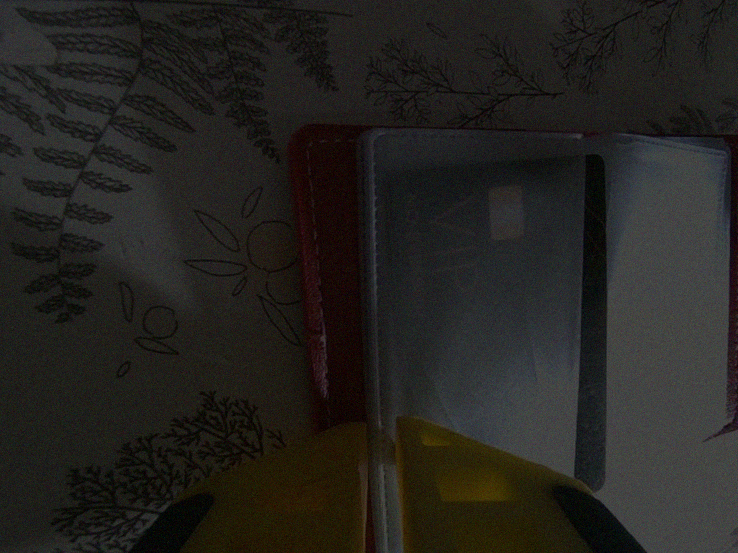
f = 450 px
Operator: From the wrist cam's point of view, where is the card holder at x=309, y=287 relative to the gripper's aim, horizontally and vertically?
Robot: Left by 1.4 cm, up by 3.2 cm
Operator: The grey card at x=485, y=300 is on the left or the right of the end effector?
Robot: Right
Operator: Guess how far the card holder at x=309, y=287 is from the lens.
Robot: Around 8.7 cm
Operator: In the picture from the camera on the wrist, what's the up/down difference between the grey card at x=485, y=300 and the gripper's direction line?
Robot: Up by 2.5 cm
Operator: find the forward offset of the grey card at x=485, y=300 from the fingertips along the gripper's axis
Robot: Around 1.7 cm
